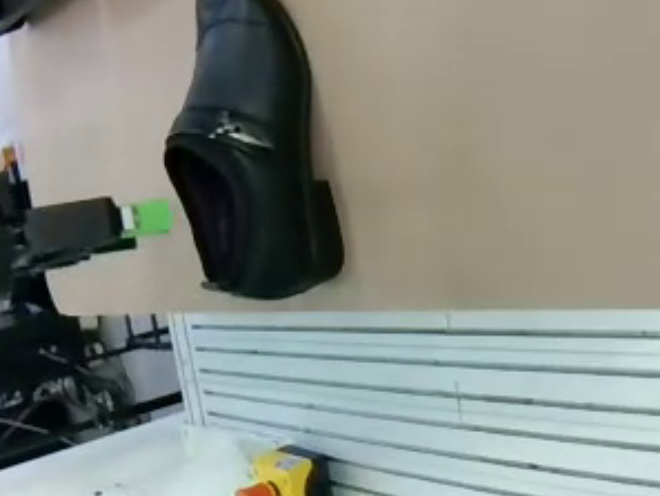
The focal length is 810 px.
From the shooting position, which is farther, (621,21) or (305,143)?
(305,143)

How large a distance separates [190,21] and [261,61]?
166 millimetres

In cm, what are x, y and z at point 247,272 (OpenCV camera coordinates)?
(-5.8, 1.7, 57.0)

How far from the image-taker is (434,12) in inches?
19.35

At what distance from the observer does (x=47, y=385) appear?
11.930 ft

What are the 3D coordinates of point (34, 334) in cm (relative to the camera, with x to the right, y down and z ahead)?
(-128.0, 35.4, 332.1)

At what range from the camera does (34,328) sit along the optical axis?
10.942 ft

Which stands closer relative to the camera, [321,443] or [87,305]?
[321,443]

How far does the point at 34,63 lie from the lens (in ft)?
3.264

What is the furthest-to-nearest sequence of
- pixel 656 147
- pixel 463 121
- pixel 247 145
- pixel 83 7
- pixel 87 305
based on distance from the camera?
1. pixel 87 305
2. pixel 83 7
3. pixel 247 145
4. pixel 463 121
5. pixel 656 147

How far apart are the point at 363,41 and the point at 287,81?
6.4 centimetres

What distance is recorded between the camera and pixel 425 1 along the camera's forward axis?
49.6 centimetres

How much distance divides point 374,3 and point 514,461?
0.408m

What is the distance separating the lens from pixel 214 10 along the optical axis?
0.603 metres

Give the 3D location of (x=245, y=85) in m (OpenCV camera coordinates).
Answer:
(-0.060, -0.115, 0.562)

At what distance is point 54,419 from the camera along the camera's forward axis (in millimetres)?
3679

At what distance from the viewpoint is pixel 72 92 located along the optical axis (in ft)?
3.016

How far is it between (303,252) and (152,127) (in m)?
0.292

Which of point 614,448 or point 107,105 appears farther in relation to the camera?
point 107,105

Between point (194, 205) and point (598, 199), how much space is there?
0.303 meters

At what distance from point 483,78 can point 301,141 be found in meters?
0.156

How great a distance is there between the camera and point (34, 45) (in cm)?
99.0

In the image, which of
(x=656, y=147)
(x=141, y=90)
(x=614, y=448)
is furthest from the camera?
(x=141, y=90)
